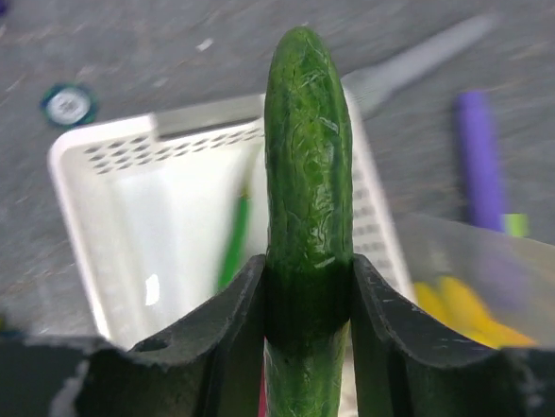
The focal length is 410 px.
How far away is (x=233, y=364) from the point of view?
83mm

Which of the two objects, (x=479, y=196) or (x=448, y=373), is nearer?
(x=448, y=373)

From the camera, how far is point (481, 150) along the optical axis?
1.340 ft

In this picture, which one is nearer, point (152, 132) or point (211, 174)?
point (152, 132)

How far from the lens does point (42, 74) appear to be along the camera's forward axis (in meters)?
0.346

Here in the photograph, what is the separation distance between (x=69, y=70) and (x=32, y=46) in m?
0.032

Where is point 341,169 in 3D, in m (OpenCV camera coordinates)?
(0.020, -0.012, 0.125)

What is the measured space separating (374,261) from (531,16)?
1.368ft

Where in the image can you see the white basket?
(83,189)

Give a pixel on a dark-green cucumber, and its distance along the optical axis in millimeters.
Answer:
(309, 165), 122 millimeters

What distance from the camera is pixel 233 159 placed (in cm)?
36.8

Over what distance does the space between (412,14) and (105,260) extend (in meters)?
0.402

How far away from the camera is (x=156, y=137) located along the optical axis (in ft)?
0.957

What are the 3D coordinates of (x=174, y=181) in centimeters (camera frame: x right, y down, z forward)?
(-8.6, -2.3, 35.4)

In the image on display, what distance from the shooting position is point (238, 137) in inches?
13.50

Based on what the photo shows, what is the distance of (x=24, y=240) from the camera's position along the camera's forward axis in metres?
0.325

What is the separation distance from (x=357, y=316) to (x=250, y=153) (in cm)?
26.8

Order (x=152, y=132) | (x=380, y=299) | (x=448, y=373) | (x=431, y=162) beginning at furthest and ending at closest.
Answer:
(x=431, y=162) → (x=152, y=132) → (x=380, y=299) → (x=448, y=373)

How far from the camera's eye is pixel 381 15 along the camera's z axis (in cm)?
43.7
